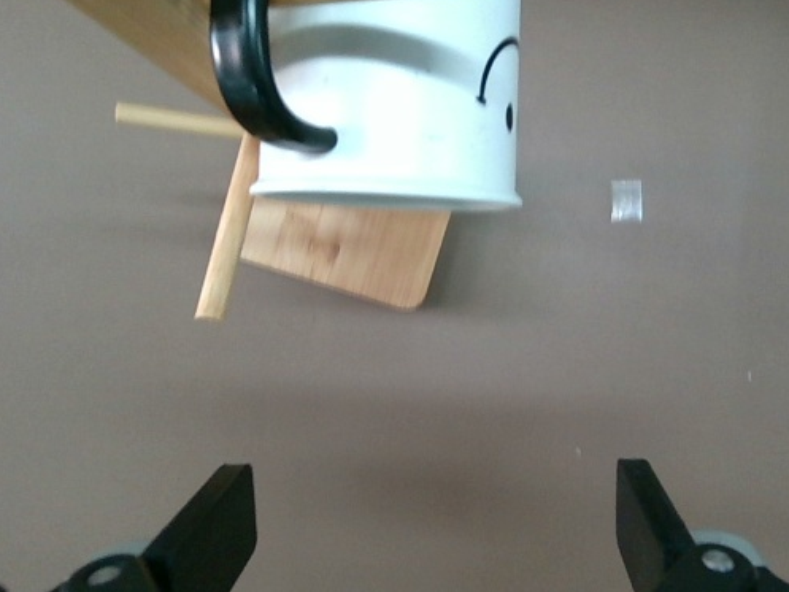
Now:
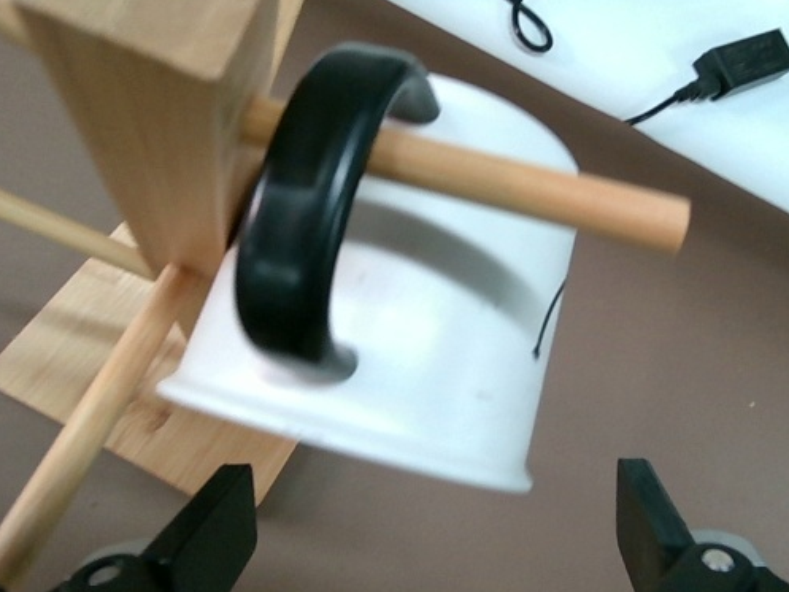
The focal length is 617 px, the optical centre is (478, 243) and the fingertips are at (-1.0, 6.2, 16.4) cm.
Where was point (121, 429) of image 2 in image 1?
[310, 264]
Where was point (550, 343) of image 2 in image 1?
[510, 93]
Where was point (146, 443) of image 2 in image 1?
[331, 269]
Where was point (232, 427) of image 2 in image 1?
[390, 239]
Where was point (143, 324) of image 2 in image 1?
[243, 162]
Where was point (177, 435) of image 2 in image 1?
[350, 258]
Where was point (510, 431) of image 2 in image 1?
[476, 158]
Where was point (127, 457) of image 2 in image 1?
[322, 283]
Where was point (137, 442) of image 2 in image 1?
[324, 270]
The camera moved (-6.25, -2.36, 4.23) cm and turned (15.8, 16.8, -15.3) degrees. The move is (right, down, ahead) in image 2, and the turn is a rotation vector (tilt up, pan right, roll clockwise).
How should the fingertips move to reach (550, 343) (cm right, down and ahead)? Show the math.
Match in image 1: (510, 93)
Lens distortion: small
Corrected for the turn = (510, 93) rotated by (-15.8, -16.8, 15.3) degrees = (345, 253)
Shift in x = 345 - 550 = -205 px
Pixels from centre = 345 - 478 = -133 px
Depth = (focal length * move right - pixels from centre * move ahead) / shift = (617 * (-6.25) - (-133) * 4.23) / (-205) = (-3856.25 - (-562.59)) / (-205) = -3293.66 / (-205) = 16.1 cm
Right of the camera = (x - centre x) * depth / focal length = (550 - 478) * 16.1 / 617 = 1.9 cm
Down from the camera = (y - centre y) * depth / focal length = (343 - 243) * 16.1 / 617 = 2.6 cm
From the fingertips = (right, down, depth) - fingertips = (1.9, 2.6, 16.1) - (-1.0, 6.2, 16.4) = (2.9, -3.6, -0.3) cm
Would the fingertips close on that exact spot? no
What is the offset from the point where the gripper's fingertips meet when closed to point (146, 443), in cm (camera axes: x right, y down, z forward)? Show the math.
Match in image 1: (331, 269)
Lens distortion: small
Corrected for the turn = (331, 269) rotated by (-15.8, -16.8, 15.3) degrees = (81, 385)
Shift in x = 81 - 146 = -65 px
Pixels from centre = 81 - 478 = -397 px
Depth = (focal length * move right - pixels from centre * move ahead) / shift = (617 * (-6.25) - (-397) * 4.23) / (-65) = (-3856.25 - (-1679.31)) / (-65) = -2176.94 / (-65) = 33.5 cm
Right of the camera ≈ -18.2 cm
Down from the camera ≈ 11.0 cm
From the fingertips = (right, down, depth) - fingertips = (-18.2, 11.0, 33.5) - (-1.0, 6.2, 16.4) = (-17.2, 4.8, 17.1) cm
Would the fingertips close on that exact spot? no
